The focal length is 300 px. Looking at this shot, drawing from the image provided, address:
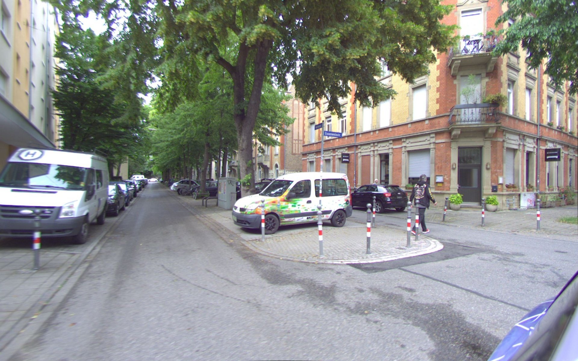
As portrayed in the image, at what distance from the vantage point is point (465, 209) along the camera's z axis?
15975 mm

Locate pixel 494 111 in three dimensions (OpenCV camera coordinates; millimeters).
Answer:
(11031, -3315, 15777)

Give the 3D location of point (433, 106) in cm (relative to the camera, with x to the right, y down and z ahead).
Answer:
(859, -391, 1733)

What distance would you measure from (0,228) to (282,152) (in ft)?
106

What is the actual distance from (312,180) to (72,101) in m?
26.3

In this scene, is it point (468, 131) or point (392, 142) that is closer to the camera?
point (468, 131)

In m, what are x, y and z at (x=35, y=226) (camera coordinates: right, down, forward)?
(-5.39, 1.02, 6.47)

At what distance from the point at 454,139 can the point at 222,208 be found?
13.1 metres

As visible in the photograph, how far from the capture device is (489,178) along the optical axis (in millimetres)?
15821

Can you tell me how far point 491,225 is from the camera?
1111 centimetres

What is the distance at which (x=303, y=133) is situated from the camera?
32150mm

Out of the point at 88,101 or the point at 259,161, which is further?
the point at 259,161

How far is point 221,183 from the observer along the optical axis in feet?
53.4

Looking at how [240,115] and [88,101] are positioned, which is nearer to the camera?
[240,115]

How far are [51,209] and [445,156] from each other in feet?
56.9

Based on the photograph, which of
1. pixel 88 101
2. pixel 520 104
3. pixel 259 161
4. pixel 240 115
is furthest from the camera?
pixel 259 161

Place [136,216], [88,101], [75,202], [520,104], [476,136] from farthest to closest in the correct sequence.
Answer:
[88,101] → [520,104] → [476,136] → [136,216] → [75,202]

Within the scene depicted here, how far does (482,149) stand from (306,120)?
17.8 m

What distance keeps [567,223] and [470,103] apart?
22.1 ft

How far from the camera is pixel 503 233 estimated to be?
30.1 feet

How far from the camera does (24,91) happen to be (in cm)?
1701

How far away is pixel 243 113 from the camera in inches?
467

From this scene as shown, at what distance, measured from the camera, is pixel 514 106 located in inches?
678
